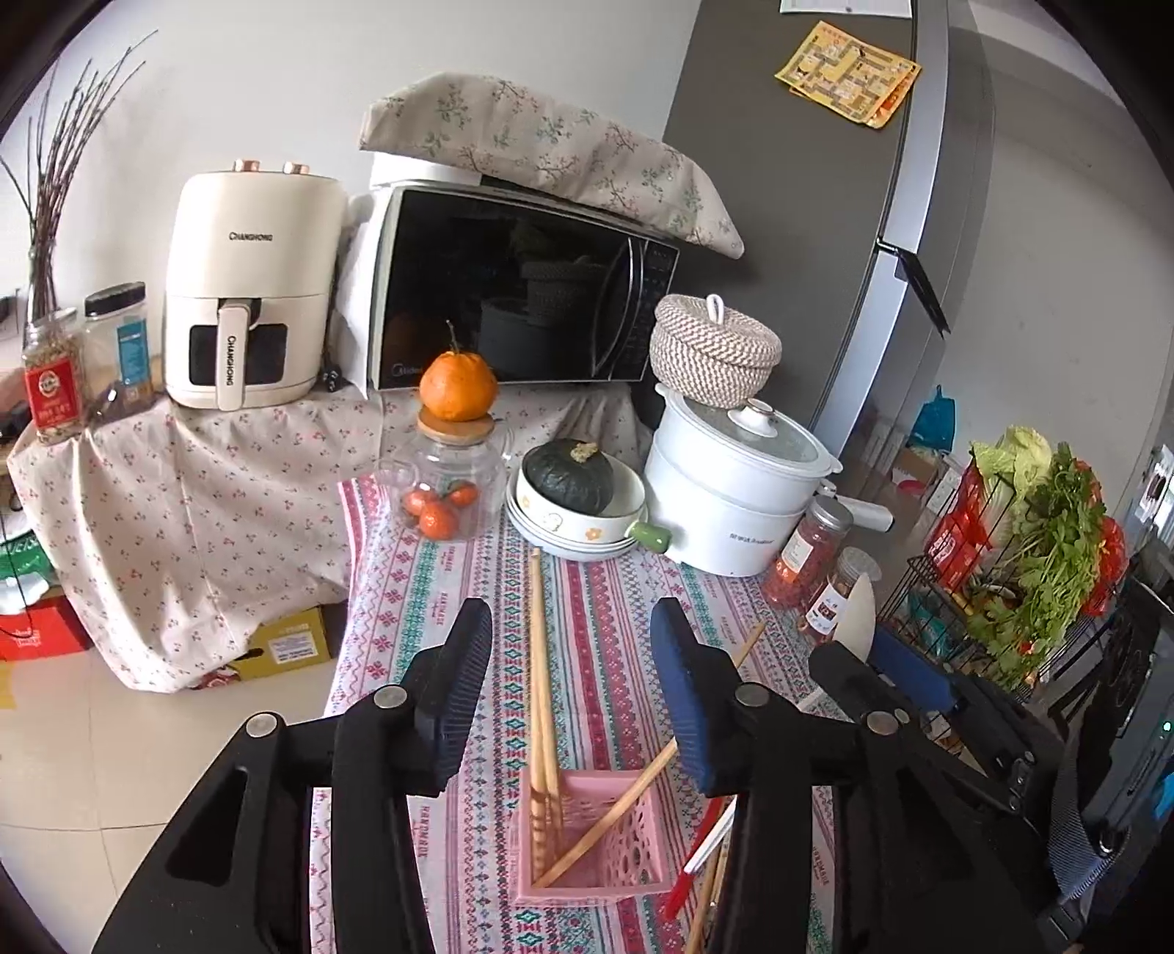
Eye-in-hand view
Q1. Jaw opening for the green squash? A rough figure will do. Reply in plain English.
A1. Around 11 cm, I'd say.

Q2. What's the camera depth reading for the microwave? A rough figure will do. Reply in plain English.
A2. It's about 55 cm away.

